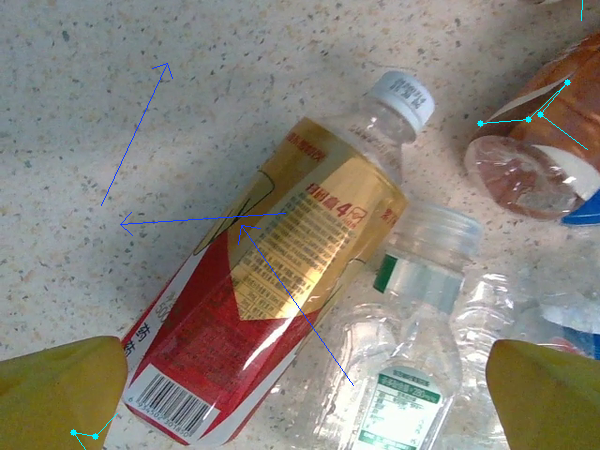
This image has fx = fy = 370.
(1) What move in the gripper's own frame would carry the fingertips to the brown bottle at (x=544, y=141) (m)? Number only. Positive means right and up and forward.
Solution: [0.099, 0.035, 0.085]
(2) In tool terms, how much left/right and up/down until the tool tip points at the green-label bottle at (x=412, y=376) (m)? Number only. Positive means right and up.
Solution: [0.048, -0.060]
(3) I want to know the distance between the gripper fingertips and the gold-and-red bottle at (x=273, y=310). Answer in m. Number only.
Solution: 0.051
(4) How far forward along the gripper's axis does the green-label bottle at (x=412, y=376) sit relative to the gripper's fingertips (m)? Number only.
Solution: 0.046
